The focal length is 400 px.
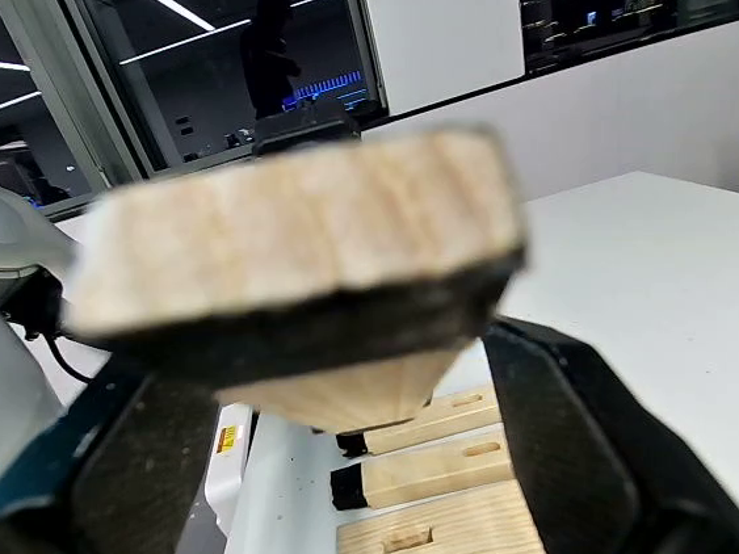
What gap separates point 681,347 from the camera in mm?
378

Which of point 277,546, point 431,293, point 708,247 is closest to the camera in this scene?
point 431,293

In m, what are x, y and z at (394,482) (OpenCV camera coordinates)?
(0.020, 0.166, 0.312)

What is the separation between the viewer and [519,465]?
8.0 cm

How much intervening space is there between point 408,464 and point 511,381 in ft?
0.905

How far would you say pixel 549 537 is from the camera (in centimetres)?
7.0

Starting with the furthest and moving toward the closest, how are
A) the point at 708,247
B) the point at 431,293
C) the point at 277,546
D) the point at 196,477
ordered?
the point at 708,247, the point at 277,546, the point at 196,477, the point at 431,293

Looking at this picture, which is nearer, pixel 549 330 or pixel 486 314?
pixel 486 314

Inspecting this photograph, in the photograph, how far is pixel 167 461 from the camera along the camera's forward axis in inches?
2.70

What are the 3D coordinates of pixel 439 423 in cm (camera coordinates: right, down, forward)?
(6.3, 13.3, 35.2)

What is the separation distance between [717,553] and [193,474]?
0.083m

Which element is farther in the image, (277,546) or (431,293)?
(277,546)

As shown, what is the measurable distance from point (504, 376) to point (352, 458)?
12.63 inches

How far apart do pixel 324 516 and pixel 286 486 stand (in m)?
0.056

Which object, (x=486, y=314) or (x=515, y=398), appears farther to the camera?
(x=515, y=398)

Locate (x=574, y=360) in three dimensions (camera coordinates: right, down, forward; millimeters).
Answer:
(35, 14, 66)

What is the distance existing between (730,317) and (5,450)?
579mm

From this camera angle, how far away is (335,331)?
0.178 ft

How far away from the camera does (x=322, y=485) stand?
34.9cm

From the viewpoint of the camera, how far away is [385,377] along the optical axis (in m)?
0.076

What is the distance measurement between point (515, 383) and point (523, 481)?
0.067 feet

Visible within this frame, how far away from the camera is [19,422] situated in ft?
0.648

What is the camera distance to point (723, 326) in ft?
1.271
